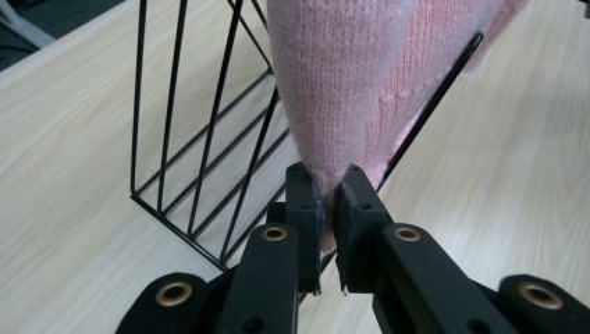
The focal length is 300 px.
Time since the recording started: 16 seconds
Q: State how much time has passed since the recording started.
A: 16 seconds
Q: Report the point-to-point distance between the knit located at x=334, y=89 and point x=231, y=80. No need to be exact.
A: Approx. 0.27 m.
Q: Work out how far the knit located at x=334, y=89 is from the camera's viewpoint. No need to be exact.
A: Approx. 0.07 m.
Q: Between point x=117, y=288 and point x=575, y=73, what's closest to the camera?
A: Point x=117, y=288.
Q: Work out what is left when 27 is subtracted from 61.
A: 34
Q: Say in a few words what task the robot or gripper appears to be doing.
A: Handling a knitted item at a wire rack
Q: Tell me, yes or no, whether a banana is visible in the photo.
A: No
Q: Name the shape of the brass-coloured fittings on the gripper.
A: Round, like rings
